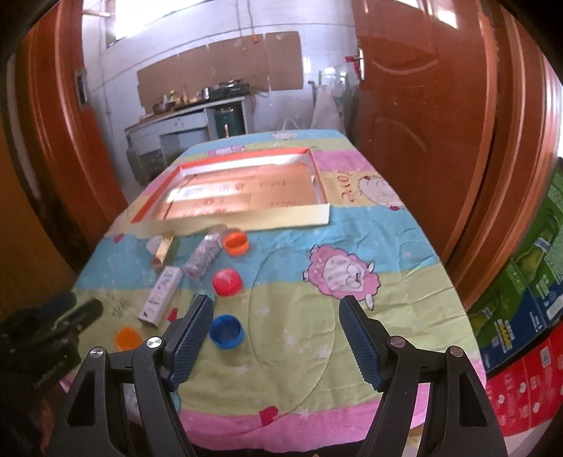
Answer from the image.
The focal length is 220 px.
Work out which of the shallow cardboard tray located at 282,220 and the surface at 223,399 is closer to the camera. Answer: the surface at 223,399
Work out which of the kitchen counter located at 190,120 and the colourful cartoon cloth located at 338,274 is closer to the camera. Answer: the colourful cartoon cloth
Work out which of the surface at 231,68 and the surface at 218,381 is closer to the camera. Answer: the surface at 218,381
